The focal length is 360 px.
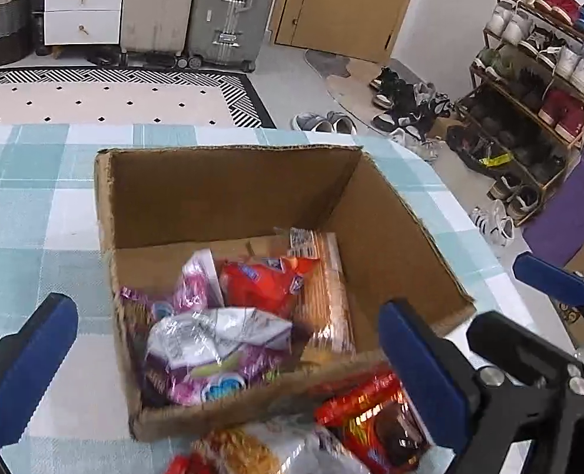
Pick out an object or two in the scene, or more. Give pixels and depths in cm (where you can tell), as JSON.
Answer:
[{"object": "box", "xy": [238, 177], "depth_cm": 31.2}, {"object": "purple bag", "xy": [215, 354]}, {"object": "shoe rack", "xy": [538, 60]}]

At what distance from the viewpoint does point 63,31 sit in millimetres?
1456

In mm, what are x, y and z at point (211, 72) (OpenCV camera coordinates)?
(-458, -967, 1938)

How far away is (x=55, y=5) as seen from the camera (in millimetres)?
1320

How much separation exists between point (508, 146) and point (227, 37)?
1.767m

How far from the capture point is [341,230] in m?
0.383

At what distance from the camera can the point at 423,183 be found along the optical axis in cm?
62.6

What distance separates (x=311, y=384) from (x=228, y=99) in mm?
1802

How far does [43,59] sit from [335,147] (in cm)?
214.6

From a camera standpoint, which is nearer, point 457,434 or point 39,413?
point 457,434

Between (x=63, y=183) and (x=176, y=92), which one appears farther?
(x=176, y=92)

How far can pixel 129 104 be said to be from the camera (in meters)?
1.485

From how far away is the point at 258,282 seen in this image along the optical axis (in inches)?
11.76

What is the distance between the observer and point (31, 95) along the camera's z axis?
4.342 feet

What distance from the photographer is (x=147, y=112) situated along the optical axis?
1482mm

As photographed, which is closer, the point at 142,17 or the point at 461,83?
the point at 142,17

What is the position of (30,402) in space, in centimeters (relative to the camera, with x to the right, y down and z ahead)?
(-6.2, 4.4, 6.6)

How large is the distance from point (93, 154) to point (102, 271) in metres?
0.191
